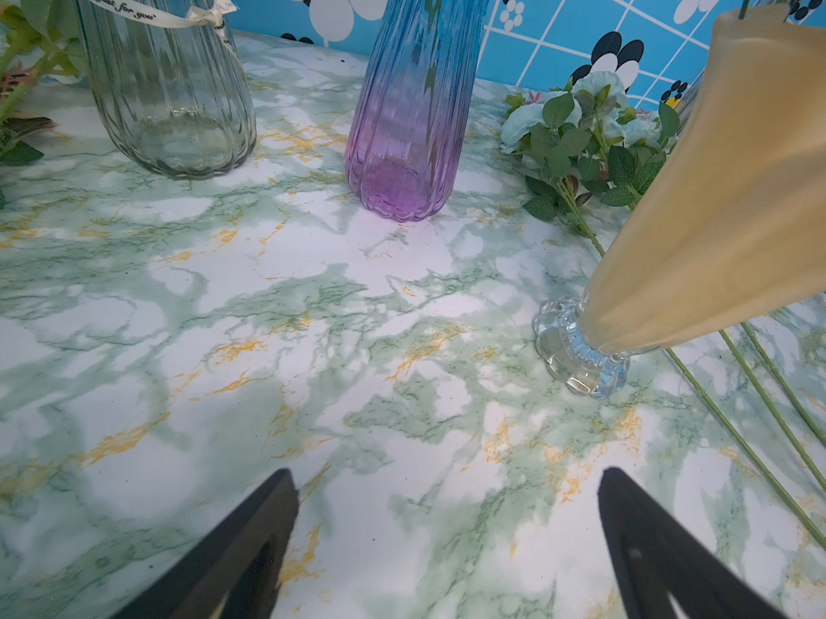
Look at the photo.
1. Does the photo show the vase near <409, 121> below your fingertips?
No.
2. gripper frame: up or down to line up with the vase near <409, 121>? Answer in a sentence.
In the gripper's frame, pointing straight at the vase near <409, 121> requires the gripper to move up.
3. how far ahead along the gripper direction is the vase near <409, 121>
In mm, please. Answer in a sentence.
Along the gripper's pointing direction, the vase near <409, 121> lies ahead of the fingertips by 248 millimetres.
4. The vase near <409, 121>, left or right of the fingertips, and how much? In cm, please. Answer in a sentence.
The TCP must translate sideways to align with the vase near <409, 121>, by 2.6 centimetres left.
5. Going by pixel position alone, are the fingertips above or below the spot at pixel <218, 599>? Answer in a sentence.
The fingertips appear above the spot at pixel <218, 599> in the camera image.
